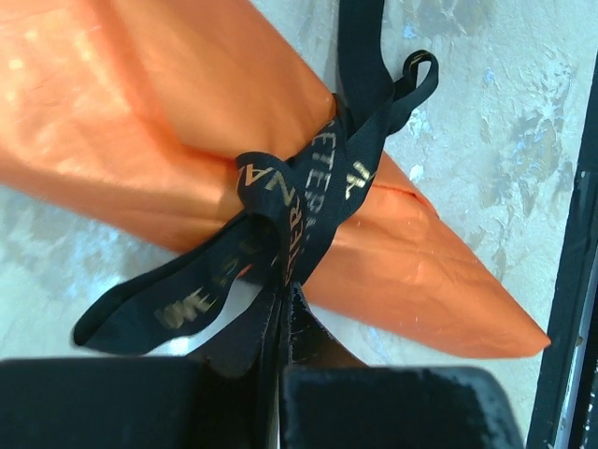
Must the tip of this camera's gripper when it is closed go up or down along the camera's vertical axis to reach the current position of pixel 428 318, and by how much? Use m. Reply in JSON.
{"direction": "down", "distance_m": 0.019}

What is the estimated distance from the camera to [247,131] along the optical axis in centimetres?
12.4

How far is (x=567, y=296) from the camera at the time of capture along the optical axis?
0.24m

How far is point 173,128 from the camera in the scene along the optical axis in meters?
0.12

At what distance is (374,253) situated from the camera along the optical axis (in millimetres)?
150

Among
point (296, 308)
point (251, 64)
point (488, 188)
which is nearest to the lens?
point (296, 308)

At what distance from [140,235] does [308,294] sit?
7.4cm

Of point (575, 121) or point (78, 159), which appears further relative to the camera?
point (575, 121)

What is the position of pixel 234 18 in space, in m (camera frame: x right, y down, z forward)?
(-0.025, -0.074, 0.129)

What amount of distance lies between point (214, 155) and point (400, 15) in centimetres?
14.2

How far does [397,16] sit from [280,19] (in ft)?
0.21

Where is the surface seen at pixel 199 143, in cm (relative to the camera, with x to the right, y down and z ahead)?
(-3.5, -2.8, 12.0)

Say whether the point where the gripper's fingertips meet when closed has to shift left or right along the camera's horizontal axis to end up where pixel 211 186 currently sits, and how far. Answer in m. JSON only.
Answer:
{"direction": "left", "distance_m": 0.024}

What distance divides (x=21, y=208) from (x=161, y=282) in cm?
10.3

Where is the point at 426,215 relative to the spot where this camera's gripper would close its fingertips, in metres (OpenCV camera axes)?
(0.064, -0.030, 0.019)

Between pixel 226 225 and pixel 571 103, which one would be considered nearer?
pixel 226 225

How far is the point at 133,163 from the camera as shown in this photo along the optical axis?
0.12 metres

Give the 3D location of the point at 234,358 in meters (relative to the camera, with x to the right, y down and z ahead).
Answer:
(-0.014, 0.026, 0.073)

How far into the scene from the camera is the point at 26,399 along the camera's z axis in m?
0.03

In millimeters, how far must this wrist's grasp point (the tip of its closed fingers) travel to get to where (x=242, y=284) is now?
55

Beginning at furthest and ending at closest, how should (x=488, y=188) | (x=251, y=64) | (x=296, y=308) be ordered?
(x=488, y=188) > (x=251, y=64) > (x=296, y=308)

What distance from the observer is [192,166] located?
0.12 meters

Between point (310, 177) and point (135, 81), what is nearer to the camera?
point (135, 81)

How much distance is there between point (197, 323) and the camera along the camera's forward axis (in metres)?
0.14

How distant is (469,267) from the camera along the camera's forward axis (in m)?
0.17

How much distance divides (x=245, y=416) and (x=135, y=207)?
0.313 feet

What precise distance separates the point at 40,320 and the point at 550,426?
0.32 meters
